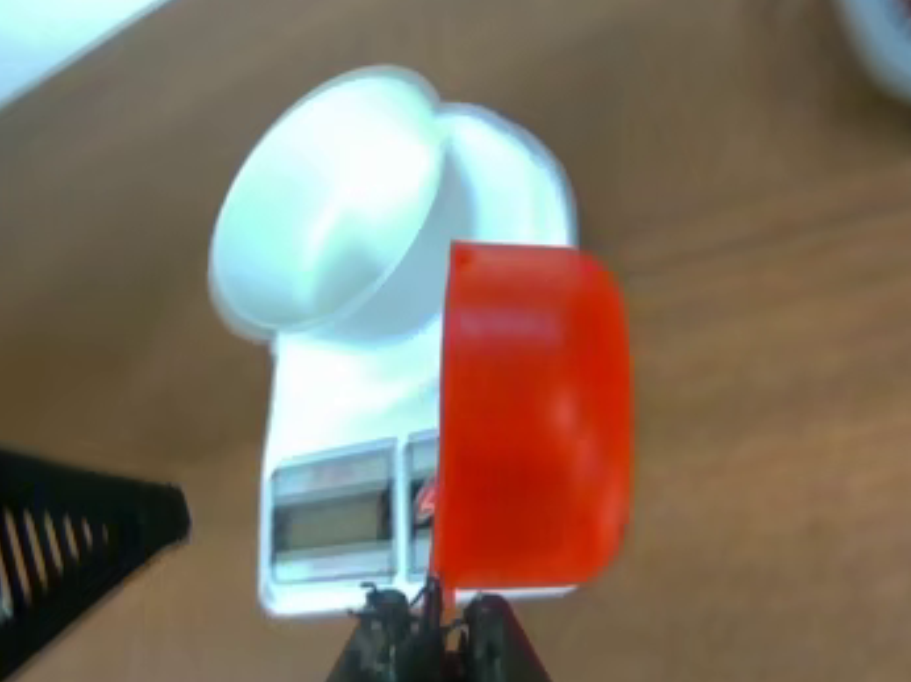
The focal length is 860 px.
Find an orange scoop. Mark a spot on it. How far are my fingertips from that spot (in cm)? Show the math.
Where the fingertips would meet: pixel (451, 636), depth ≈ 9.5 cm
Orange scoop: pixel (533, 414), depth ≈ 9.3 cm
Forward = object depth - fingertip depth = 9.3 - 9.5 = -0.2 cm
Right of the fingertips ≈ 0.9 cm
Down from the fingertips ≈ -2.5 cm
Straight-line distance = √(forward² + right² + down²) = √((-0.2)² + 0.9² + (-2.5)²) = 2.7 cm
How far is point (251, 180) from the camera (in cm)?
38.5
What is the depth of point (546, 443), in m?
0.09
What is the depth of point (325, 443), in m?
0.38
